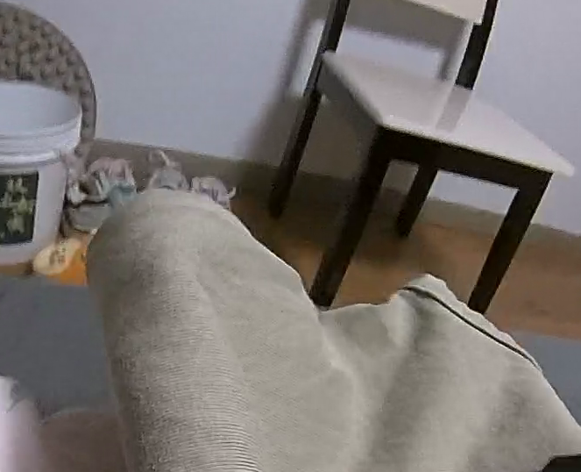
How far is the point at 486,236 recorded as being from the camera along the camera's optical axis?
1.77m

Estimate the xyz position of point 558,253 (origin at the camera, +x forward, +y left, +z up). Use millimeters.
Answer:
(1882, -813, -28)

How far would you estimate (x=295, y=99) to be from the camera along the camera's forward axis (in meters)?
1.50

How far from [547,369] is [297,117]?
114.2 centimetres

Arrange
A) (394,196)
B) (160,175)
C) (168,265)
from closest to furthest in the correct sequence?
(168,265)
(160,175)
(394,196)

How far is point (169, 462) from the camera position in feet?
0.37

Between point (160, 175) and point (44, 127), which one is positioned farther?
point (160, 175)

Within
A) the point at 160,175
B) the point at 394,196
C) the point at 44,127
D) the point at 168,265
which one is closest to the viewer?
the point at 168,265

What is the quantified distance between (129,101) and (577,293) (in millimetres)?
1252

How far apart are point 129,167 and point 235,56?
338 mm

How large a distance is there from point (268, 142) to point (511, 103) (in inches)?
24.87

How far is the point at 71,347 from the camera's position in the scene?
0.919ft

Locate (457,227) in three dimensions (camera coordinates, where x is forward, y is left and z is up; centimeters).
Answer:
(175.2, -45.4, 3.2)

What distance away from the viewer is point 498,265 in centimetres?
127.0

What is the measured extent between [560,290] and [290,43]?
36.96 inches

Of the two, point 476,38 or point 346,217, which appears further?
point 476,38

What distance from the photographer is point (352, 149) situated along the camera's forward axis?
1522mm

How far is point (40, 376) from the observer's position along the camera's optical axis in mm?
259

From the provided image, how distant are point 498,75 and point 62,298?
57.79 inches

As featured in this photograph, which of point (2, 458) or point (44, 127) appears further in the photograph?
point (44, 127)

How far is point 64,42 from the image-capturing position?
4.307ft

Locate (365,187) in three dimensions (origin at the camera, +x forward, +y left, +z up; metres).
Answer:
(1.096, -0.126, 0.083)

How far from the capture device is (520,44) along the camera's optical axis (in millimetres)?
1529
